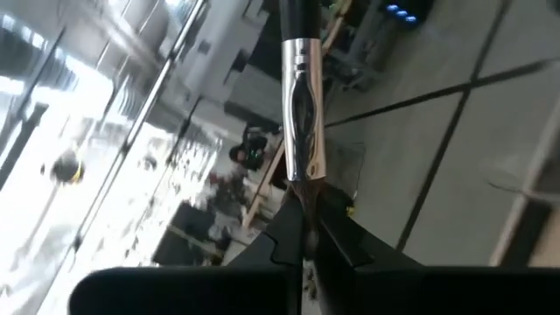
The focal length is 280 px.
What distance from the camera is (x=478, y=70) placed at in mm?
2014

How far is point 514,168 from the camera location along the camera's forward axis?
55.98 inches

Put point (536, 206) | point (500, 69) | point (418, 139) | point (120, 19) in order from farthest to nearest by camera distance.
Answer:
1. point (120, 19)
2. point (418, 139)
3. point (500, 69)
4. point (536, 206)

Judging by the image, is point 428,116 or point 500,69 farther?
point 428,116

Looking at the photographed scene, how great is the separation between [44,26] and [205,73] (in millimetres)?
1570

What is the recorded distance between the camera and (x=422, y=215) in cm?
190.6

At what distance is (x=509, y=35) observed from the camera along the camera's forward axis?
1890mm

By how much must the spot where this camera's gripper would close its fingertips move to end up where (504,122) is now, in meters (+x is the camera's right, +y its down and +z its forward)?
(1.272, -0.242, 1.506)

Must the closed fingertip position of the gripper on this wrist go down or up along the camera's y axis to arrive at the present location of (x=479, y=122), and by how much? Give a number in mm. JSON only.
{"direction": "up", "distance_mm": 269}

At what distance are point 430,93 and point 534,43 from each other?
32.41 inches

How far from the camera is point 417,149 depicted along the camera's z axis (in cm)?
228.0

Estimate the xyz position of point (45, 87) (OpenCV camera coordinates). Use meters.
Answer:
(-2.428, -0.757, 2.877)

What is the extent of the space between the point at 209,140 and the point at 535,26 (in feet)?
10.055

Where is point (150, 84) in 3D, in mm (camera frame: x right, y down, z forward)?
(-1607, -938, 3468)

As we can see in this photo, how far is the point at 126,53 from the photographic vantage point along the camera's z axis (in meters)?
3.337

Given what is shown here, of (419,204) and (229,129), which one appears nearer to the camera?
(419,204)

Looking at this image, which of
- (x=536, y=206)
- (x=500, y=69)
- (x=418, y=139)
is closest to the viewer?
(x=536, y=206)

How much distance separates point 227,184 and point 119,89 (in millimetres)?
1719

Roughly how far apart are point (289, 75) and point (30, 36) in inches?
141.41

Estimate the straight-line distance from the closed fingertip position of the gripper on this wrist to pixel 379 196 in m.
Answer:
2.564

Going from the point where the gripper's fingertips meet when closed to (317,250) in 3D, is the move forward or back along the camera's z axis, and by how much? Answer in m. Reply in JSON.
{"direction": "back", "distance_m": 0.024}

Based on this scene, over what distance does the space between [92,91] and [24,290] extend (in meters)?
2.286

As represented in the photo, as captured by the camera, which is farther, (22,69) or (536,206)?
(22,69)

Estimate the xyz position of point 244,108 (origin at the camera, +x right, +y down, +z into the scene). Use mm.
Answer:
(-452, -630, 3450)

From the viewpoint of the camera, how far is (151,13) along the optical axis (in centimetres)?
340.2

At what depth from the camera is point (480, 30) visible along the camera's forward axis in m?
2.208

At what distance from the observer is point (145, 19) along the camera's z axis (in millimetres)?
3383
